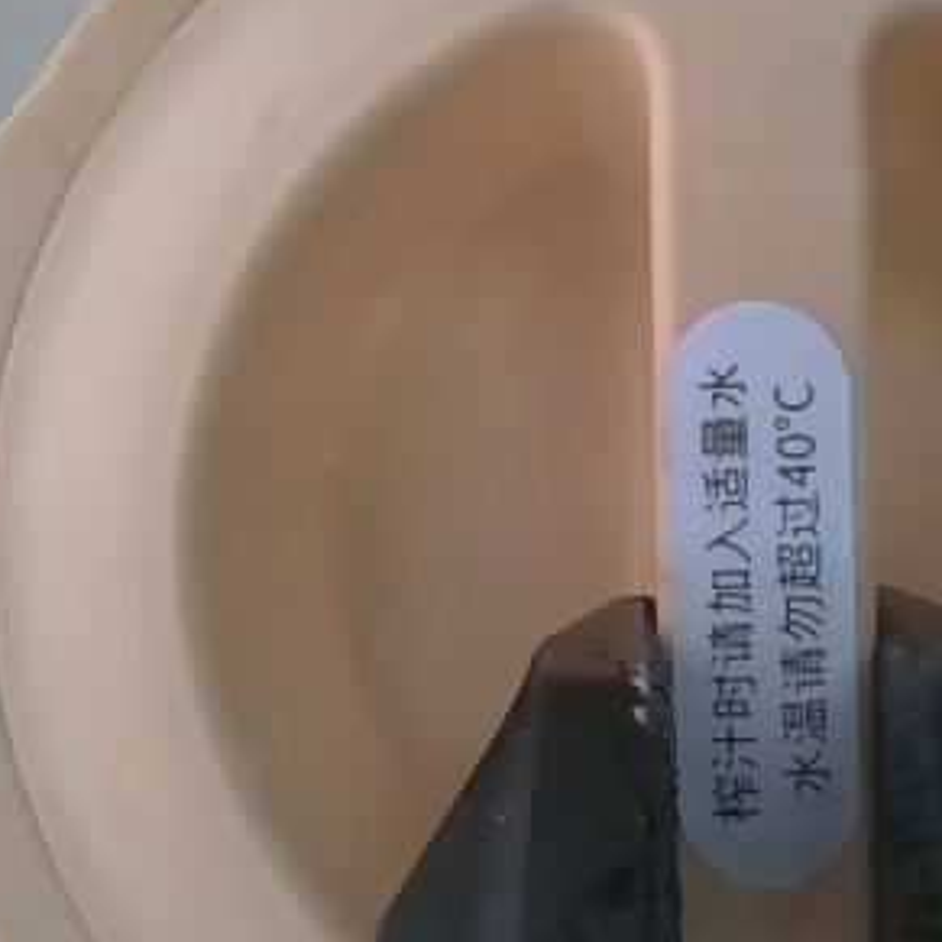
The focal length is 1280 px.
What's the grasp width for the small white oval sticker, in centimeters?
1.2 centimetres

What's the real length of the small white oval sticker, longest dimension, in centimeters?
4.1 centimetres

